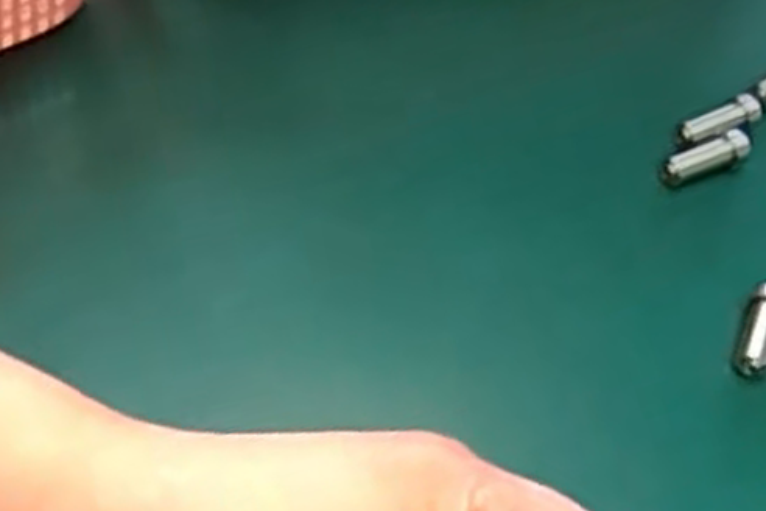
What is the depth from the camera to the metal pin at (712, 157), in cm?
36.5
